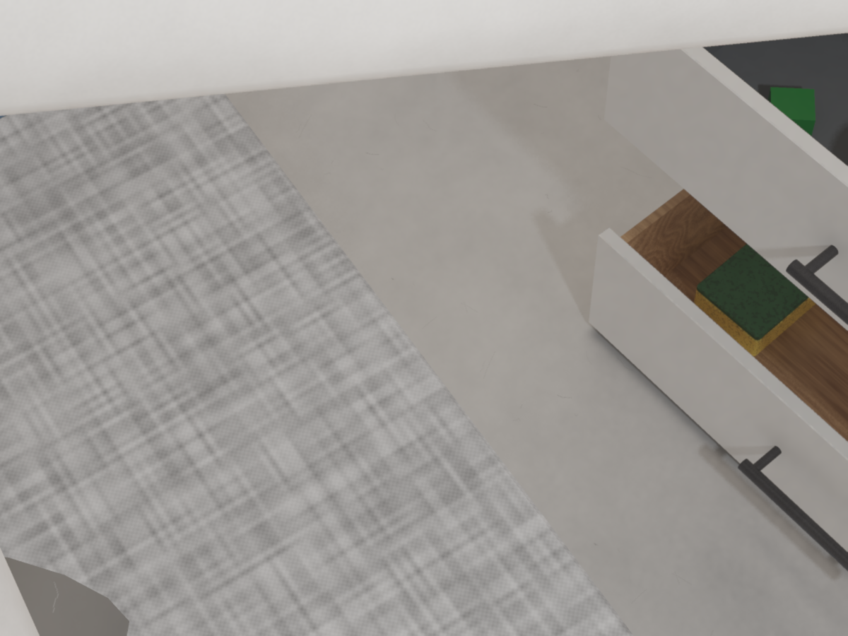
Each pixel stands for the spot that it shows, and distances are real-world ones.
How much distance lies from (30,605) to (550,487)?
39.25 inches

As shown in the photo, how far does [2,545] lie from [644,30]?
0.51 metres

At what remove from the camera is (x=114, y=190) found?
947 millimetres

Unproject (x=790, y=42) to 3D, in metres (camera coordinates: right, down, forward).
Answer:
(0.277, -0.208, 1.428)

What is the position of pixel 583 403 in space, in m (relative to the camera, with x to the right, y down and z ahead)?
(0.136, 0.074, 1.618)

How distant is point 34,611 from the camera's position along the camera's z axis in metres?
0.61

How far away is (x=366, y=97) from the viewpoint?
5.886 feet

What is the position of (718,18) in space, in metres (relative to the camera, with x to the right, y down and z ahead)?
(0.068, -0.069, 0.436)

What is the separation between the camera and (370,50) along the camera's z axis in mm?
380

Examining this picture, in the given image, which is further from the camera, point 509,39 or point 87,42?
point 509,39

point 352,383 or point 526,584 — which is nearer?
point 526,584

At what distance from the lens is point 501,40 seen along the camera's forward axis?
1.315ft

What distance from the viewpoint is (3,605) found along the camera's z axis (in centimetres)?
52.6

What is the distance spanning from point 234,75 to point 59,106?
34 millimetres

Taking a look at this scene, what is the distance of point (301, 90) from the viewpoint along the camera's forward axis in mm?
1800

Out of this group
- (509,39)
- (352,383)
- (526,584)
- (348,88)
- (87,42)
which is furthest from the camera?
(348,88)

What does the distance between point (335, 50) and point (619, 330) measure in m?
1.25

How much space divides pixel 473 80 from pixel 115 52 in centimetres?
147.6

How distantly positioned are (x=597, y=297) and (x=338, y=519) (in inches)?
30.90

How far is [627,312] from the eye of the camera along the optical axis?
1.58 m

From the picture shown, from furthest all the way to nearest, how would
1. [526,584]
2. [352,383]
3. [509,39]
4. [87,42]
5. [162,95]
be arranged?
[352,383], [526,584], [509,39], [162,95], [87,42]

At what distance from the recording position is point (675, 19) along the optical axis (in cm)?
42.8
